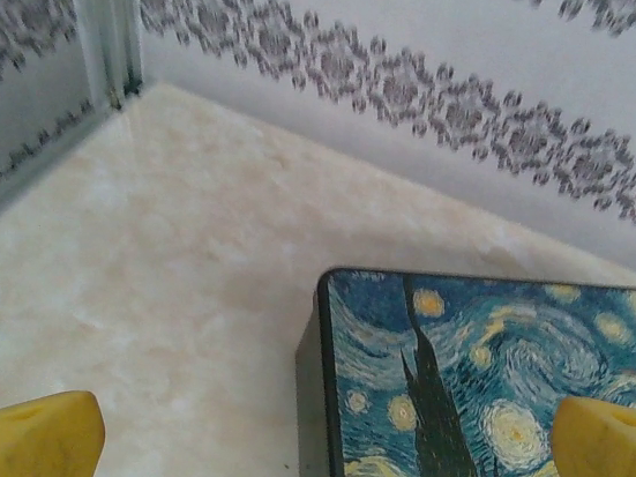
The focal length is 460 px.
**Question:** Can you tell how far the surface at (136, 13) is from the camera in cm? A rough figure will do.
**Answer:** ~43cm

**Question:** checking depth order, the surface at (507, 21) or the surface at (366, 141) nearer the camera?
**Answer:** the surface at (507, 21)

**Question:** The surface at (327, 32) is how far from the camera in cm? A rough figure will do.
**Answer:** ~39cm

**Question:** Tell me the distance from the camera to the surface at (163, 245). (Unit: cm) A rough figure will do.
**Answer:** ~33cm

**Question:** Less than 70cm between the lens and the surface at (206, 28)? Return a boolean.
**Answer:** true

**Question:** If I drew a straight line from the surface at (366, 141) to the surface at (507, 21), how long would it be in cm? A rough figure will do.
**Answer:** ~16cm

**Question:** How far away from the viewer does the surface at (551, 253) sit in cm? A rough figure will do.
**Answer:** ~41cm

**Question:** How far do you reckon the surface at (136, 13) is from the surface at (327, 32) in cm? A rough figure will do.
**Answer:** ~19cm

